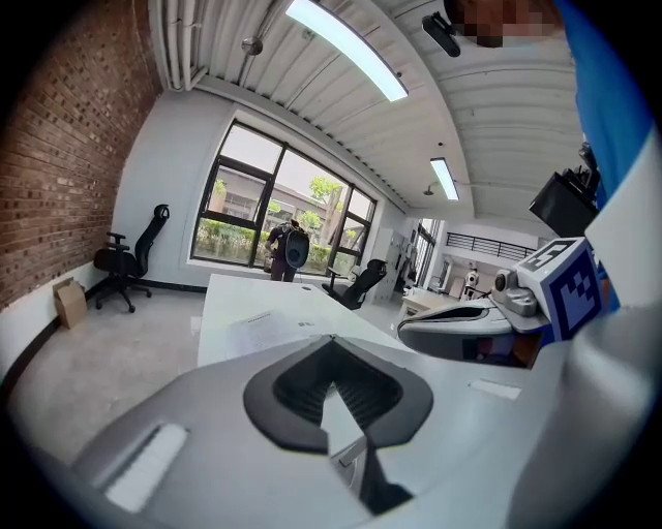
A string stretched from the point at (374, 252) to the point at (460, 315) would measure 382 cm.
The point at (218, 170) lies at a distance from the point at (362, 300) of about 286 cm.
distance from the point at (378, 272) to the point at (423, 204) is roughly 325 cm
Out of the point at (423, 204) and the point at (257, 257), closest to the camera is the point at (257, 257).
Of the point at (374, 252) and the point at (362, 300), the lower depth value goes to the point at (362, 300).
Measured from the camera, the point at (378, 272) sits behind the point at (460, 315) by 179 cm.
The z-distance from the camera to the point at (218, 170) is 183 cm.
